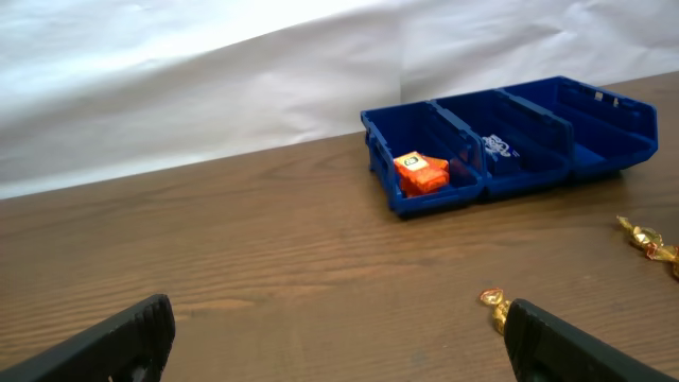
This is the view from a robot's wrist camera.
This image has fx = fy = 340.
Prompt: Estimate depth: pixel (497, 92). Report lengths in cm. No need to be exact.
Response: 47 cm or so.

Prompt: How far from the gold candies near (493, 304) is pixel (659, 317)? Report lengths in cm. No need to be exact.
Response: 11 cm or so.

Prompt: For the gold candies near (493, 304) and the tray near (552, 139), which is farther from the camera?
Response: That's the tray.

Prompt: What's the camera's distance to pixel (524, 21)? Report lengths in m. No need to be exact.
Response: Maybe 0.57 m.

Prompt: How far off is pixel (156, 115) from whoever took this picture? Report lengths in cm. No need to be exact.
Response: Maybe 57 cm.

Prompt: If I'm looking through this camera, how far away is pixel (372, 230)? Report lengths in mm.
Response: The depth is 388 mm.

